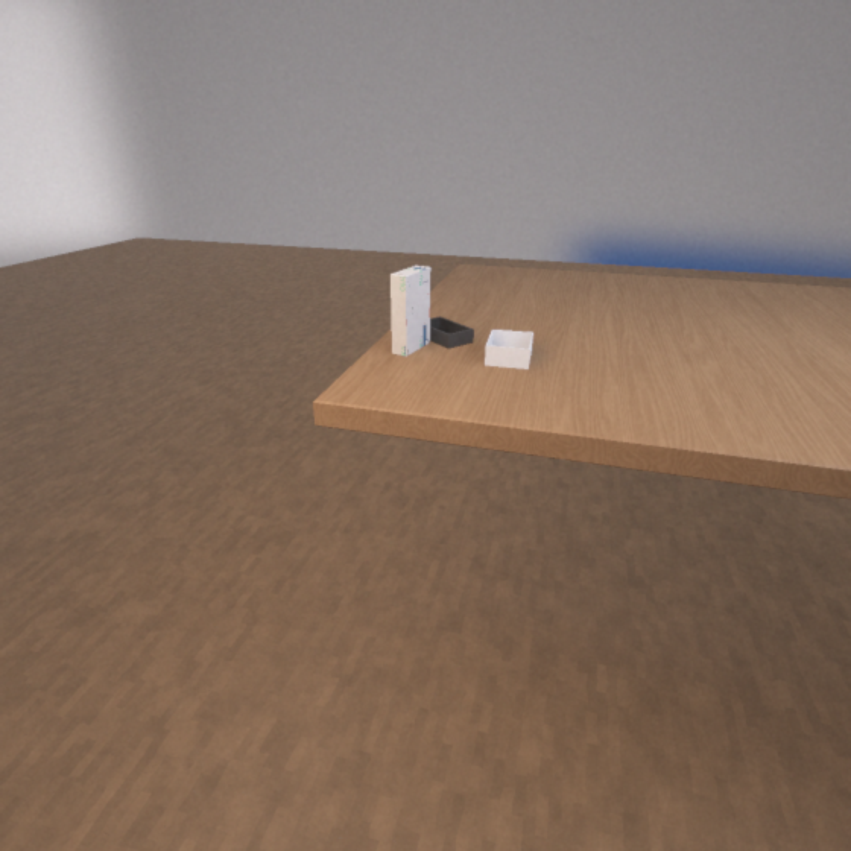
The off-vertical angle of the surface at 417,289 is 0°.
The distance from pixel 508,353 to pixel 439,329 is 154mm.
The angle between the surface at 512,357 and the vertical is 0°.
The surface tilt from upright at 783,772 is 90°.
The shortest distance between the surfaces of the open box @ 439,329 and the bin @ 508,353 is 29mm.
